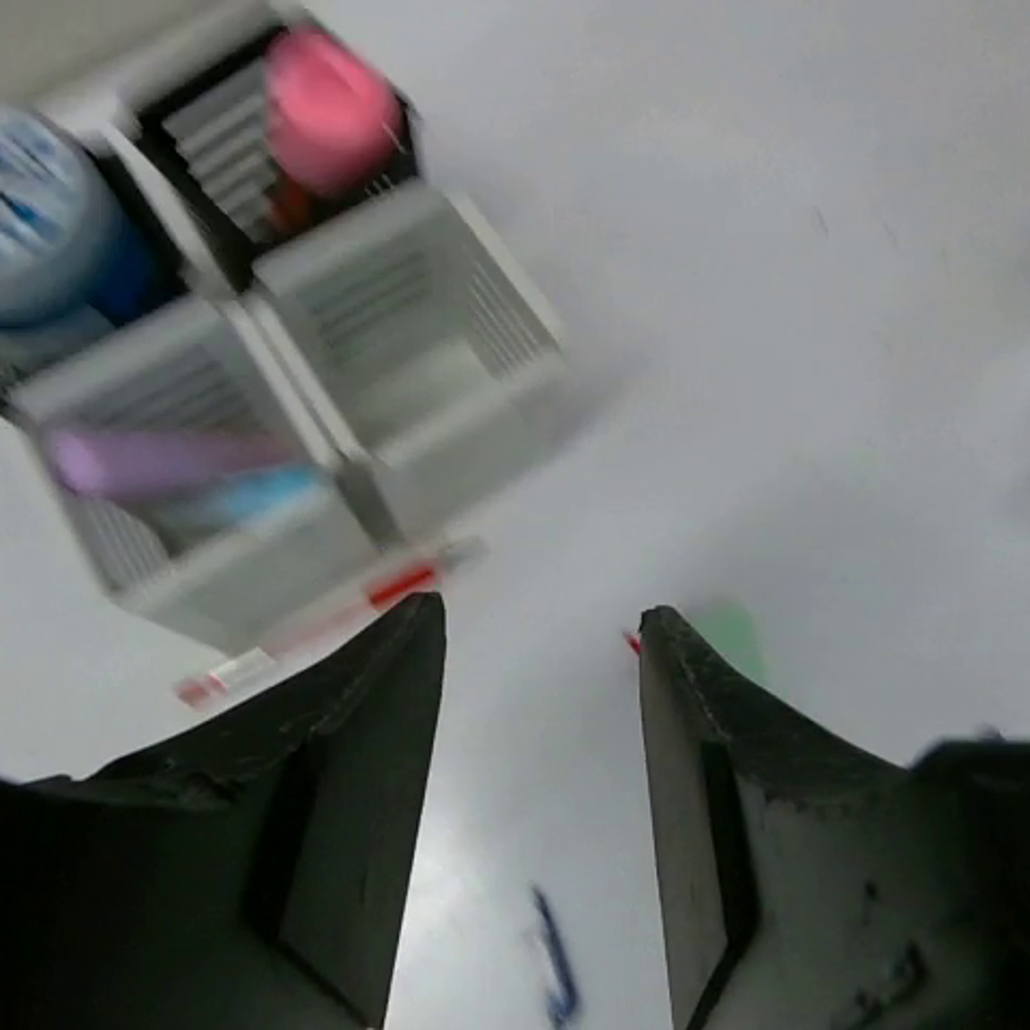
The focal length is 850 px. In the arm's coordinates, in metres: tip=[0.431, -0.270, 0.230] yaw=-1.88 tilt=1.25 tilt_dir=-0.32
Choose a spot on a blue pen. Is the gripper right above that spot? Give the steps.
Blue pen: pixel (563, 996)
Where the gripper would land: (535, 749)
Error right in the picture ≈ 0.013 m
Error up in the picture ≈ -0.090 m
Picture right, in the arm's axes = (cos(yaw), sin(yaw)) = (cos(-1.88), sin(-1.88)) = (-0.304, -0.953)
Picture up, in the arm's axes = (-sin(yaw), cos(yaw)) = (0.953, -0.304)
Move = error right * picture right + error up * picture up = 0.013 * (-0.304, -0.953) + (-0.090) * (0.953, -0.304) = (-0.090, 0.015) m
Target = tip + move = (0.431, -0.270) + (-0.090, 0.015) = (0.341, -0.255) m
Length of the move = sqrt((-0.090)^2 + 0.015^2) = 0.091 m
Lined up (within 0.02 m)? 0.091 >= 0.02, so no
